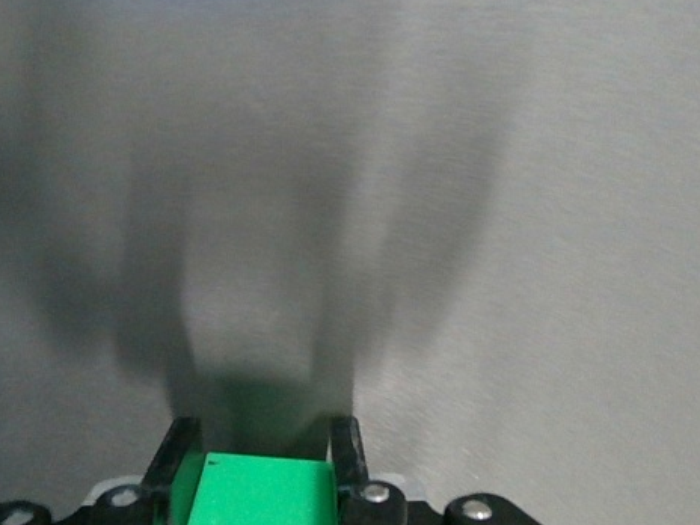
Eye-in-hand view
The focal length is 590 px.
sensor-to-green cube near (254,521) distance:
132 mm.
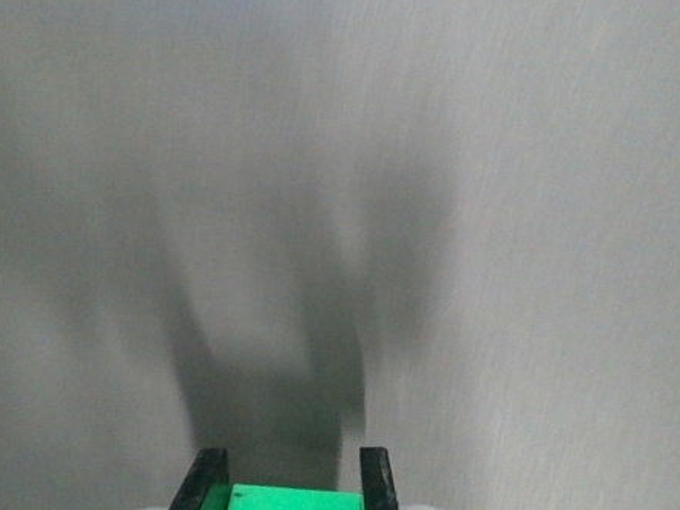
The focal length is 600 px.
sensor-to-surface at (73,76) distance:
156 mm.
